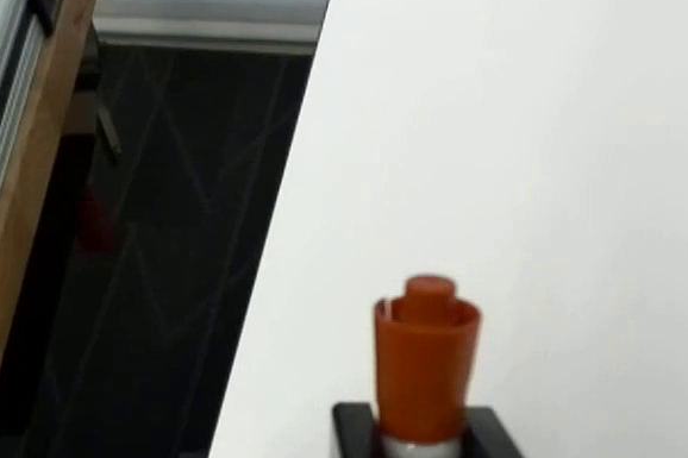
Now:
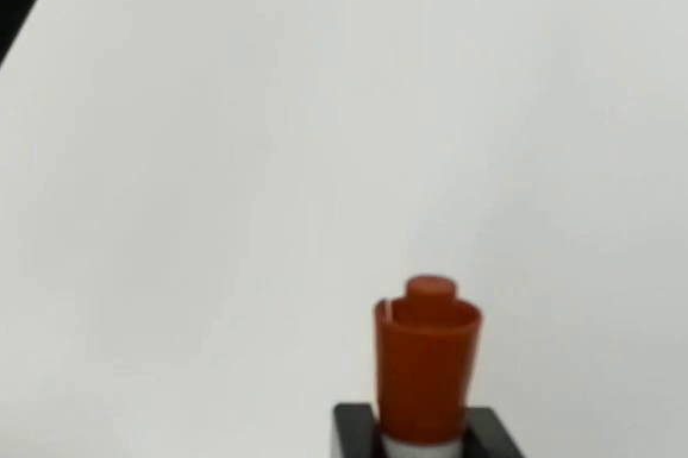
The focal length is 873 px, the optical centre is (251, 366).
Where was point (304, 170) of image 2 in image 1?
[605, 173]
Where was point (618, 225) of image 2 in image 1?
out of view
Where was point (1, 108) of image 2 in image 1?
[303, 181]
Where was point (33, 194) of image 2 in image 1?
[354, 245]
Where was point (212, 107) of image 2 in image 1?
[496, 139]
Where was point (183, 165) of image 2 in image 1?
[486, 193]
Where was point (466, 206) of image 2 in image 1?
out of view
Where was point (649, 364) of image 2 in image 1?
out of view
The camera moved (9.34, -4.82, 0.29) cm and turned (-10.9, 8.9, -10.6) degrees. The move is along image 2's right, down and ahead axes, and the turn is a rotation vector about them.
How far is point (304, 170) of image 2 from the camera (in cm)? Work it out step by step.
Match in image 1: (605, 173)
Lens distortion: small
Without the rotation = (605, 173) rotated by (10.9, -8.9, 10.6) degrees = (514, 63)
Disparity in x = 514 - 304 = 210 px
Pixels from centre = 514 - 251 = 263 px
Depth = (focal length * move right - pixels from centre * move ahead) / disparity = (873 * 9.34 - 263 * 0.29) / 210 = (8153.82 - 76.27) / 210 = 8077.55 / 210 = 38.5 cm
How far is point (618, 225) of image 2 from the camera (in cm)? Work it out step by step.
Match in image 1: out of view, so can't triangulate
Depth ~ 39.3 cm
